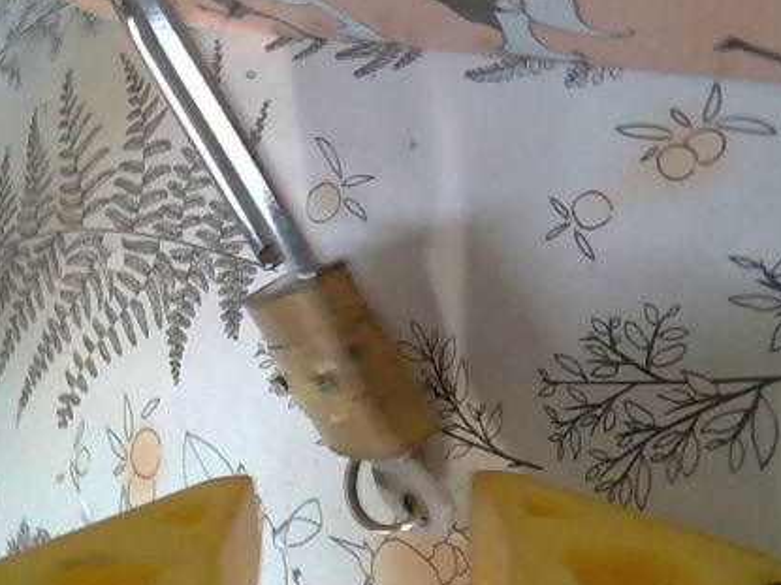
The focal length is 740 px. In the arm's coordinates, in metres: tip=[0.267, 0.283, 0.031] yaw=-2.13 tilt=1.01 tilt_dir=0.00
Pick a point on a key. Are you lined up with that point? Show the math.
Key: at (401, 495)
Spot straight below the gripper: (446, 510)
Gap right in the picture ≈ -0.007 m
Gap up in the picture ≈ 0.002 m
Picture right, in the arm's axes = (cos(yaw), sin(yaw)) = (cos(-2.13), sin(-2.13)) = (-0.531, -0.848)
Picture up, in the arm's axes = (-sin(yaw), cos(yaw)) = (0.848, -0.531)
Move = gap right × picture right + gap up × picture up = -0.007 × (-0.531, -0.848) + 0.002 × (0.848, -0.531) = (0.005, 0.005) m
New position = tip + move = (0.267, 0.283) + (0.005, 0.005) = (0.272, 0.288) m
Length of the move = √(0.005² + 0.005²) = 0.007 m
Lined up (within 0.02 m)? 0.007 < 0.02, so yes
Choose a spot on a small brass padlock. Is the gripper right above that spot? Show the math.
Small brass padlock: at (337, 356)
Spot straight below the gripper: (446, 510)
Gap right in the picture ≈ -0.002 m
Gap up in the picture ≈ 0.020 m
Picture right, in the arm's axes = (cos(yaw), sin(yaw)) = (cos(-2.13), sin(-2.13)) = (-0.531, -0.848)
Picture up, in the arm's axes = (-sin(yaw), cos(yaw)) = (0.848, -0.531)
Move = gap right × picture right + gap up × picture up = -0.002 × (-0.531, -0.848) + 0.020 × (0.848, -0.531) = (0.018, -0.009) m
New position = tip + move = (0.267, 0.283) + (0.018, -0.009) = (0.285, 0.274) m
Length of the move = √(0.018² + (-0.009)²) = 0.02012 m
Lined up (within 0.02 m)? 0.02012 ≥ 0.02, so no
